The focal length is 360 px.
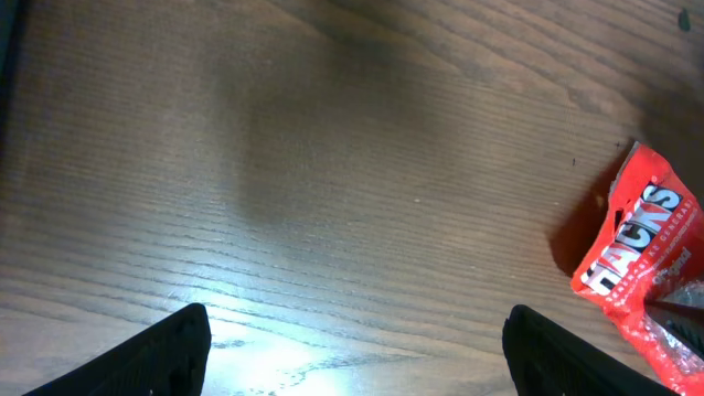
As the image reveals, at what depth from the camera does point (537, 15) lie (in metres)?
0.236

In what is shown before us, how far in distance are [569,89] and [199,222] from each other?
254mm

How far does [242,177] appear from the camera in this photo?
203 millimetres

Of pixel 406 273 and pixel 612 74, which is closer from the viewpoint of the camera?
pixel 406 273

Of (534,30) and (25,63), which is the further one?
(534,30)

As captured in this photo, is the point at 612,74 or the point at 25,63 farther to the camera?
the point at 612,74

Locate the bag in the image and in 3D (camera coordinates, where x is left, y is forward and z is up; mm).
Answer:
[644, 264], at (-183, 221, -41)

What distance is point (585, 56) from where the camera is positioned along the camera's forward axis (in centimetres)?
24.4

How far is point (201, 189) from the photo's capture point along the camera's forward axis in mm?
199

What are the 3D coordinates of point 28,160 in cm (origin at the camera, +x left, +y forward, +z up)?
(16.5, 18.2, 1.9)

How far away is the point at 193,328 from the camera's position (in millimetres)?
93

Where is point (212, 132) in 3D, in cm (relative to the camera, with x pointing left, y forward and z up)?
(7.7, 19.9, 3.6)

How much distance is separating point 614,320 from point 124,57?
336 millimetres

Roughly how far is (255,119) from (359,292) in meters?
0.119

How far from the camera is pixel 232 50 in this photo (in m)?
0.199

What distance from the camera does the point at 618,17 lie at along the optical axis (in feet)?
0.814

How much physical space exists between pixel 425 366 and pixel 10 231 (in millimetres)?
243

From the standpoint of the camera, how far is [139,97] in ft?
0.626
